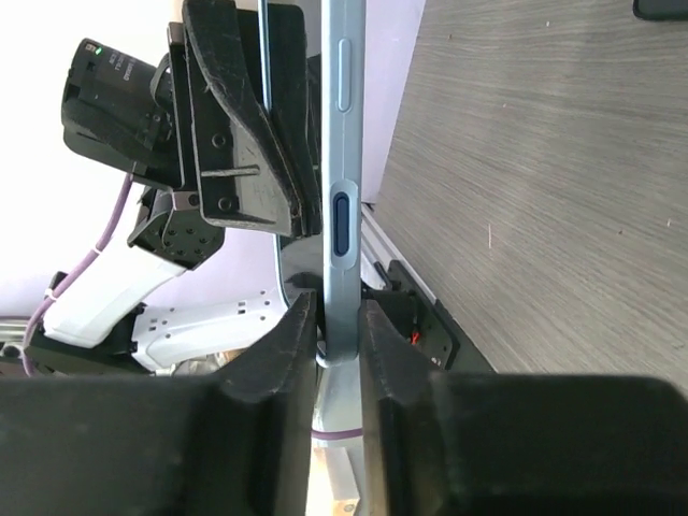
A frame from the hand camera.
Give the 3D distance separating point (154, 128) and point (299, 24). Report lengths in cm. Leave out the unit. 12.3
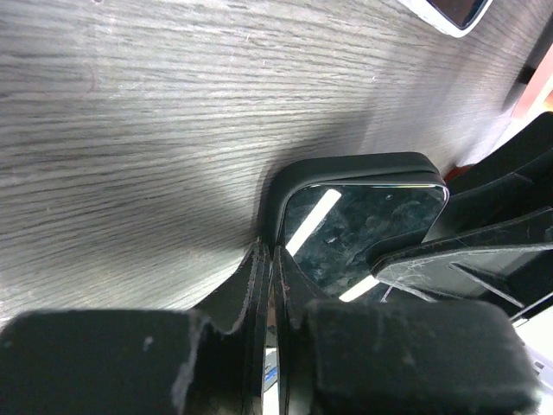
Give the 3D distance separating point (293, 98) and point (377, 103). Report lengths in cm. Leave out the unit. 6.5
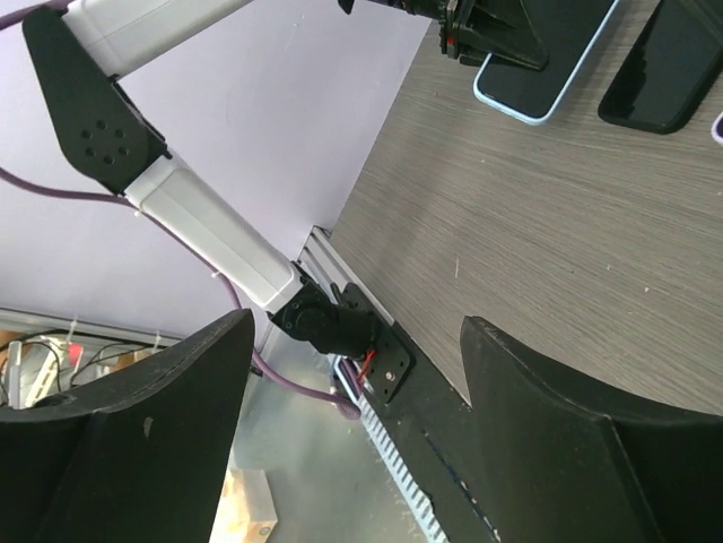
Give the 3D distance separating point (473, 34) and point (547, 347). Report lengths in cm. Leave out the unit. 27.9
